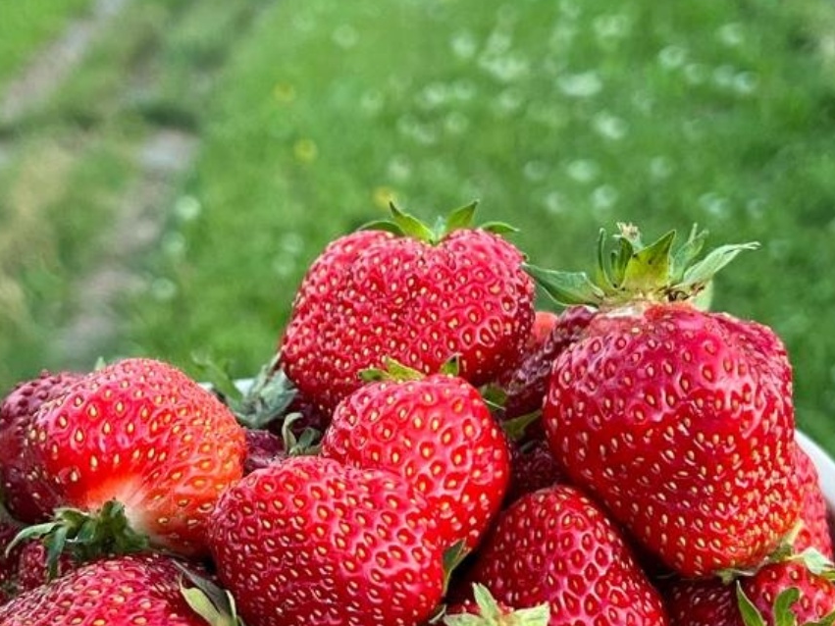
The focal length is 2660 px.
the strawberry at column 675, row 410 longest visible dimension - 2 inches.
lens-to-strawberry at column 675, row 410 distance - 15 inches.
